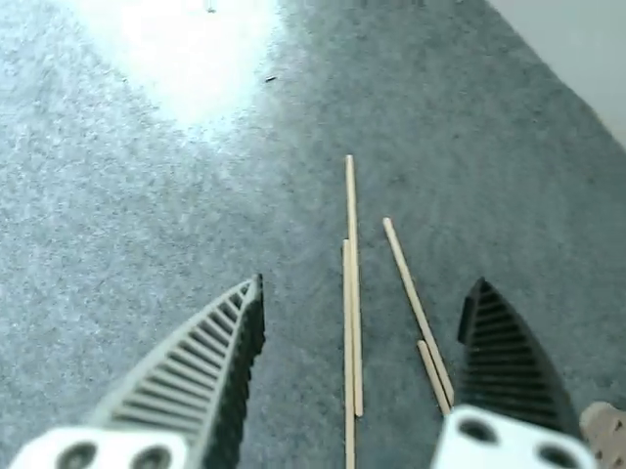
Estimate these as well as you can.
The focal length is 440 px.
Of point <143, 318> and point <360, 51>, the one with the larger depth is point <360, 51>.
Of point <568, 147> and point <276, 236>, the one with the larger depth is point <568, 147>.
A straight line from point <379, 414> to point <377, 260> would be 3.9 inches long.
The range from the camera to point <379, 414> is 11.4 inches.
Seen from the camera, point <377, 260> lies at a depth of 12.0 inches.
